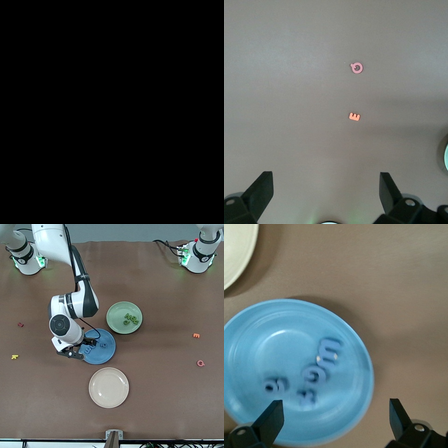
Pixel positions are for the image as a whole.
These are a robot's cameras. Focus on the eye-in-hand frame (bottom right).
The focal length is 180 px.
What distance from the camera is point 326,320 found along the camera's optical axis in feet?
0.705

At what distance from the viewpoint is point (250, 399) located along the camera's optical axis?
256 millimetres

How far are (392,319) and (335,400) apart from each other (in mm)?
134

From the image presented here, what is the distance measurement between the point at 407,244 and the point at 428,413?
9.01 inches

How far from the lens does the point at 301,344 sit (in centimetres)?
23.4

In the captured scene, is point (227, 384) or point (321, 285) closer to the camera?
point (321, 285)

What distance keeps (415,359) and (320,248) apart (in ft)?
0.589

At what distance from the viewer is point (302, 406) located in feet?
0.849

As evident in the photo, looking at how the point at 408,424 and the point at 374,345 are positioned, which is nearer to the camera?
the point at 408,424

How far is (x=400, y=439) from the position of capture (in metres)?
0.090

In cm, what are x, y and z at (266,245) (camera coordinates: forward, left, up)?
(20.8, 7.8, 10.3)

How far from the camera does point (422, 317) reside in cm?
21.5

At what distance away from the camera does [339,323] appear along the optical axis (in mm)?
205

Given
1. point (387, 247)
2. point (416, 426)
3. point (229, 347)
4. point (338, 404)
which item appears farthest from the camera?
point (338, 404)

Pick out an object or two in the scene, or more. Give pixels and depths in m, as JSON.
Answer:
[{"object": "blue plate", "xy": [240, 331], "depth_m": 0.223}]

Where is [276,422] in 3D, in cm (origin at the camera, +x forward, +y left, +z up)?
(13.7, 4.4, -6.4)

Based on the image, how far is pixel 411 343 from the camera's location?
22.5cm

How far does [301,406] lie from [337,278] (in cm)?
18.2
